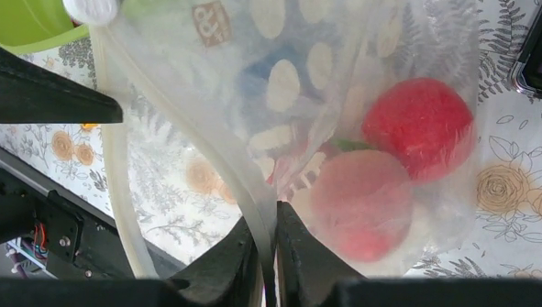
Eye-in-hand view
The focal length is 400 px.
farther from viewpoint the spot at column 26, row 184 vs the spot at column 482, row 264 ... spot at column 26, row 184
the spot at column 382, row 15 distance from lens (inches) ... 13
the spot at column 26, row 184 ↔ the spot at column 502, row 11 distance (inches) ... 23
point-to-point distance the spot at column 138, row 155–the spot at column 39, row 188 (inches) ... 7
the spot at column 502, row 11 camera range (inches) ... 12
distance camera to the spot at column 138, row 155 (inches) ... 19
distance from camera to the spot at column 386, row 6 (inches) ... 13
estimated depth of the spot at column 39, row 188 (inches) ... 22
